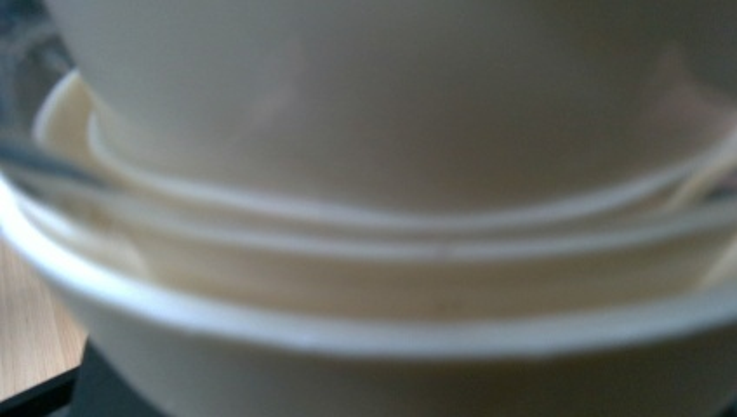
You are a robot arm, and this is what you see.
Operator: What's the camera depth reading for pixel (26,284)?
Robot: 0.286 metres
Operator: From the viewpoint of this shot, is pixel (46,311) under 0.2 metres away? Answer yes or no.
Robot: no
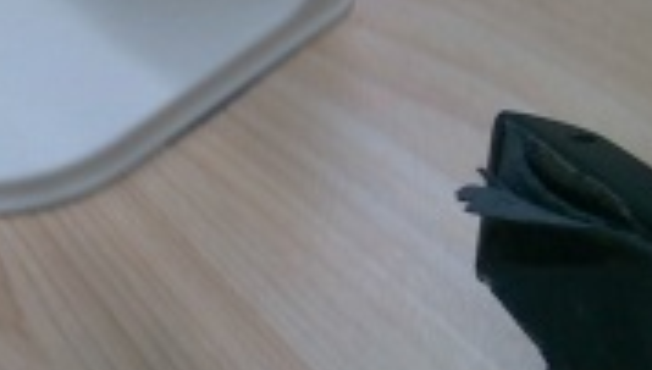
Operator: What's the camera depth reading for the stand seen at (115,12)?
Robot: 0.193 metres
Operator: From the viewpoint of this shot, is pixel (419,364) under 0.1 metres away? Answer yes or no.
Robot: no
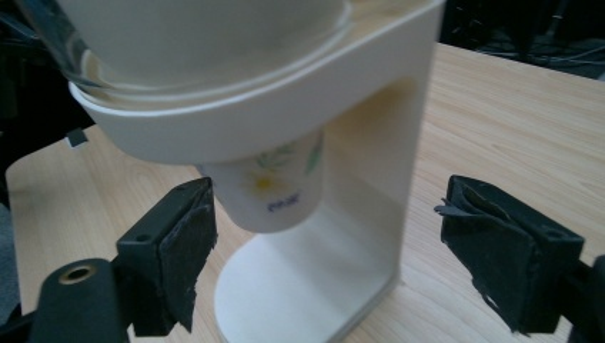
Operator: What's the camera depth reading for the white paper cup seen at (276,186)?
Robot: 0.124 metres
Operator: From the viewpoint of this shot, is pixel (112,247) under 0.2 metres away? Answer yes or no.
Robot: no
